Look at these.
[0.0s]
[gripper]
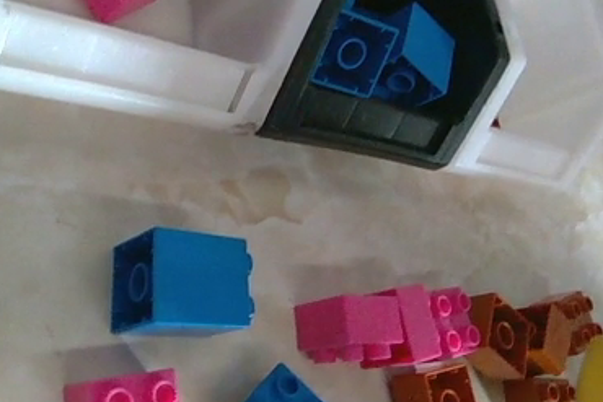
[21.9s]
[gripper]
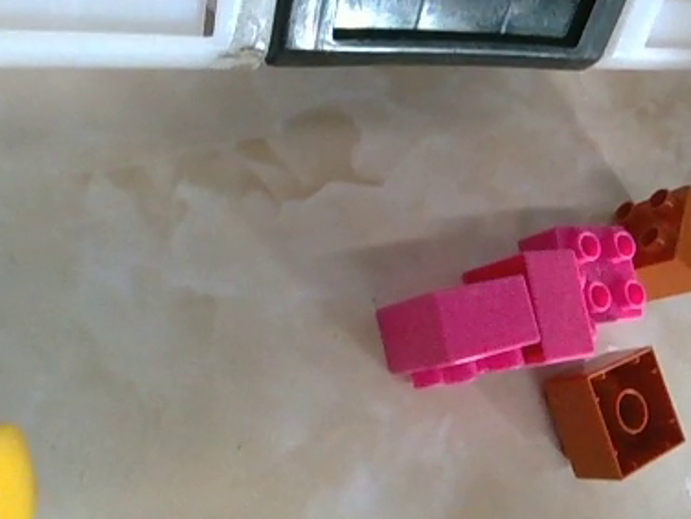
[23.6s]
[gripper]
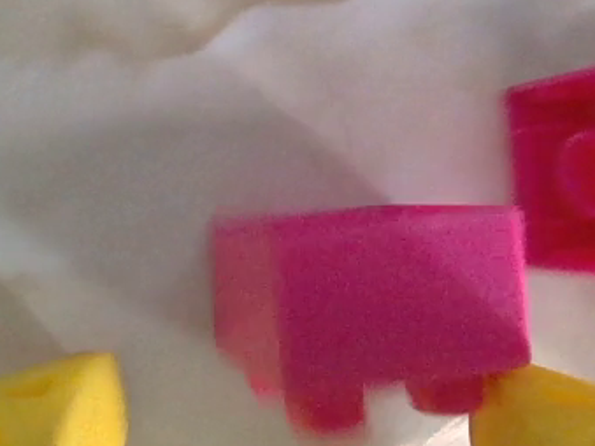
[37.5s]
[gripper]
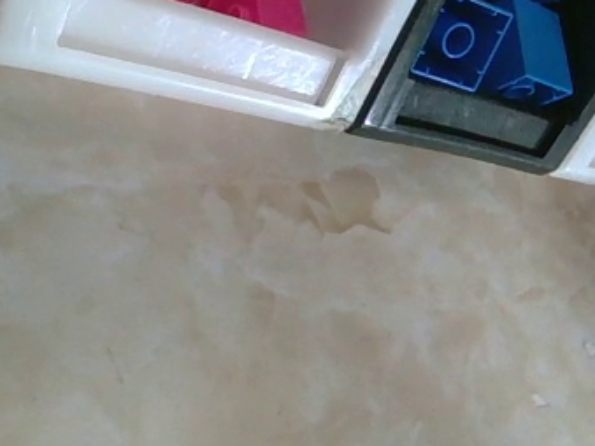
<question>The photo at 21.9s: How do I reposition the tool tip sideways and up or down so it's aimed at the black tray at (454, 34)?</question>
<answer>Depth aside, aligning with the black tray at (454, 34) needs a move of 18 millimeters to the right and 23 millimeters up.</answer>
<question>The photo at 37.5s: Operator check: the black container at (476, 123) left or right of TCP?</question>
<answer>The black container at (476, 123) is positioned to the gripper's right.</answer>
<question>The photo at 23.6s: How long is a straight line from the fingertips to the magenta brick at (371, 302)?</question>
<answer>Distance from the fingertips to the magenta brick at (371, 302): 26 millimeters.</answer>
